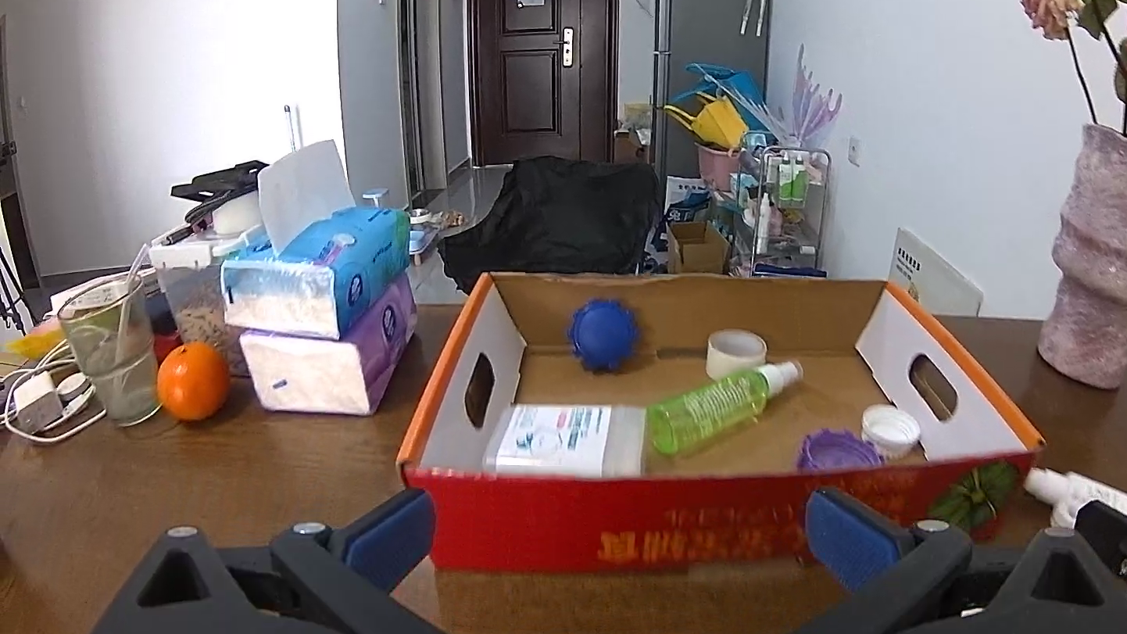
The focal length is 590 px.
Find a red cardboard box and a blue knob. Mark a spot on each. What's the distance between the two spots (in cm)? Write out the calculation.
Red cardboard box: pixel (703, 531), depth ≈ 26.2 cm
Blue knob: pixel (604, 334), depth ≈ 42.8 cm
Offset in the image plane ≈ 10.8 cm
Depth offset = 42.8 - 26.2 = 16.6 cm
Distance = √(offset in the image plane² + depth offset²) = √(10.8² + 16.6²) = 19.8 cm
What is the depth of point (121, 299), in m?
0.336
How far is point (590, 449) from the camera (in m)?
0.296
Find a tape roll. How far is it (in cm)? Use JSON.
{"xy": [734, 352], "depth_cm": 45.1}
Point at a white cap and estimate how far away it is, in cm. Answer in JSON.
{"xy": [892, 430], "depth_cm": 36.0}
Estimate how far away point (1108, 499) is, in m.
0.268
